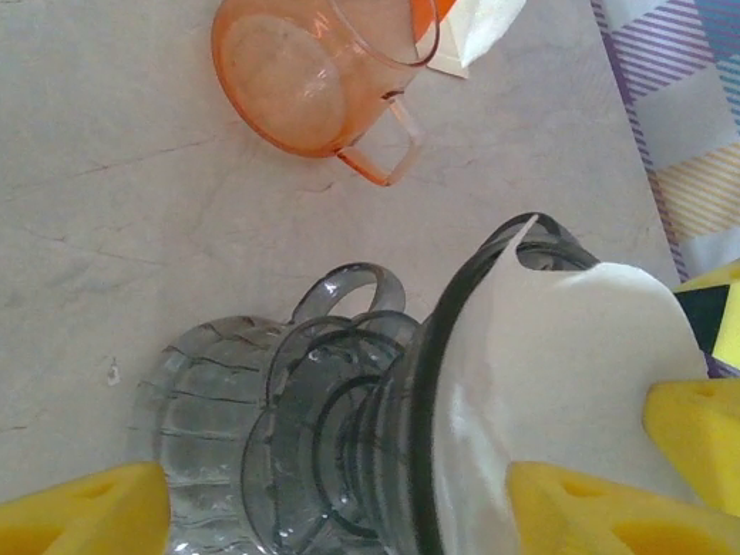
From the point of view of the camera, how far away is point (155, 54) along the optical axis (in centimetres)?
27.1

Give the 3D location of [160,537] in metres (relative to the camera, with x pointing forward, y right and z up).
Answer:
(0.087, -0.034, -0.042)

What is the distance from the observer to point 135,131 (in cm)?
25.5

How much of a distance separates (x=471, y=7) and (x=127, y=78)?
24.5 cm

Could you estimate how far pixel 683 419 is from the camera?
0.463ft

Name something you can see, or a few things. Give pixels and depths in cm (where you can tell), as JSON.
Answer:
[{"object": "ribbed grey glass cup", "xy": [204, 436]}, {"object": "smoky grey clear plastic dripper", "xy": [339, 409]}, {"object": "handle", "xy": [416, 141]}, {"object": "white paper coffee filter", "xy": [552, 366], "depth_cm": 12.1}]

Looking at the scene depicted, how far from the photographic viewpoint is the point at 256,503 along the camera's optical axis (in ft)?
0.520

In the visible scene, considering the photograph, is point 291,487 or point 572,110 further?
point 572,110

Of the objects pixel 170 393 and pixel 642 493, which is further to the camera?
pixel 170 393

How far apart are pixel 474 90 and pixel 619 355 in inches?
13.92

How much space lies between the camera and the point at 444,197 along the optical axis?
39.4 centimetres

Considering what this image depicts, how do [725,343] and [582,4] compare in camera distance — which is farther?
[582,4]

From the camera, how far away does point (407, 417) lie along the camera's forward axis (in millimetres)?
101

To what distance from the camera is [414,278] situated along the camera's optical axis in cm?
35.6

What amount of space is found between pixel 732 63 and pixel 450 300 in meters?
0.664

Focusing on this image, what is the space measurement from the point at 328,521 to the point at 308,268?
6.38 inches

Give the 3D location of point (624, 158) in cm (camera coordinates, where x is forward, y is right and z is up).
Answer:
(60.2, 26.5, 12.4)

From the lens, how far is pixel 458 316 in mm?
108
